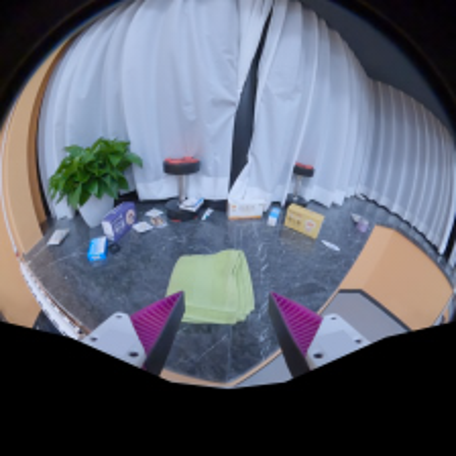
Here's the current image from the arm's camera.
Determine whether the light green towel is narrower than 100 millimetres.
no
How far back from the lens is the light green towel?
408 millimetres
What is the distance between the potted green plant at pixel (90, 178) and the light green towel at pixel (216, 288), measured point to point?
612 millimetres
